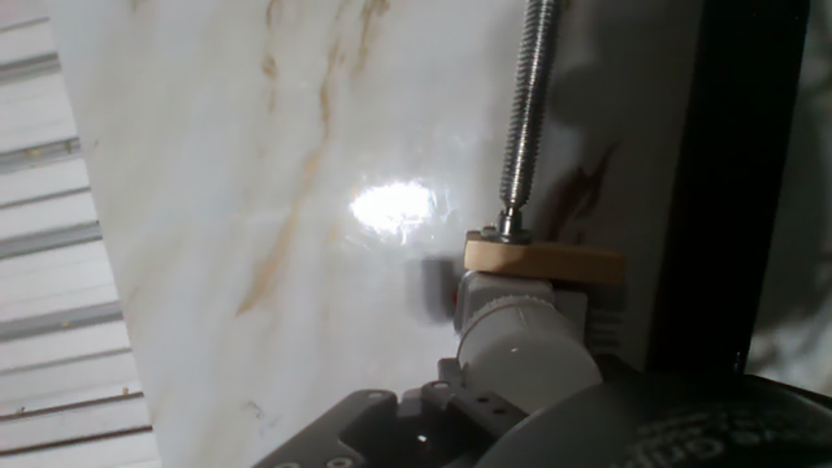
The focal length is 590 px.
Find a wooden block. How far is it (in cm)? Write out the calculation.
Pixel: (547, 260)
Edges: (466, 250), (625, 271)
Size in pixels = √((625 − 466)² + (271 − 250)²) = 160 px
Real size ≈ 7.5 cm
Depth = focal length × real size / size in pixels = 590 × 7.5 / 160 = 27.7 cm
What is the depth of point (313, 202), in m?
0.31
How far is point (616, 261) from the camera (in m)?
0.28
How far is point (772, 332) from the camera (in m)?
0.30
